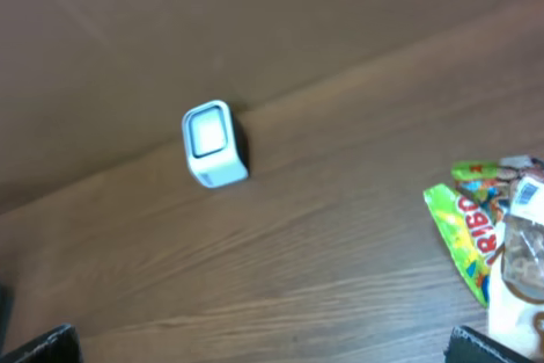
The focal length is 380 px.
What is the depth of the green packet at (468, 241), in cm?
38.0
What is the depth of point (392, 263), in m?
0.481
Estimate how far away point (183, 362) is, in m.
0.555
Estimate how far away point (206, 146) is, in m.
0.634
